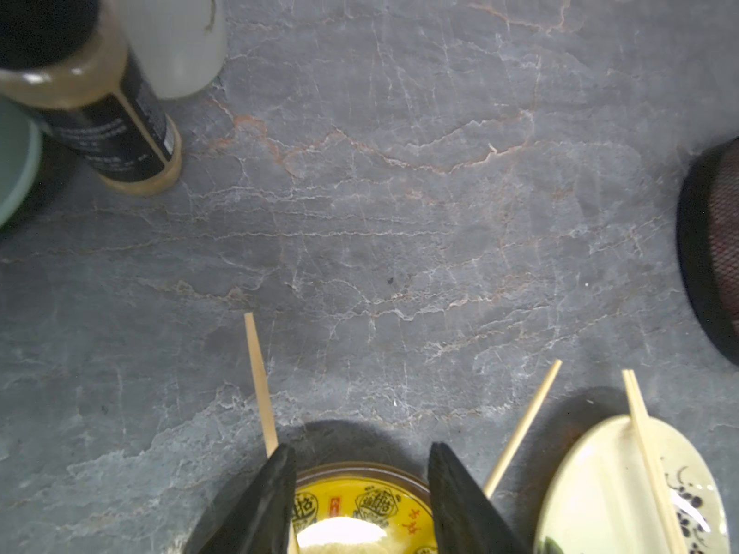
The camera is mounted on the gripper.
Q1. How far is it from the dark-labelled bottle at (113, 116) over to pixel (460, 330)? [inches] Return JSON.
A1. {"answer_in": 6.9}

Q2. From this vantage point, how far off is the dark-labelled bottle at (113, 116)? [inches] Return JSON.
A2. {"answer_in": 3.6}

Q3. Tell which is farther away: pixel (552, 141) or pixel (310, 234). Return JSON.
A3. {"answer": "pixel (552, 141)"}

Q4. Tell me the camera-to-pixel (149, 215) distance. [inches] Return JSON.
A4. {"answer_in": 5.5}

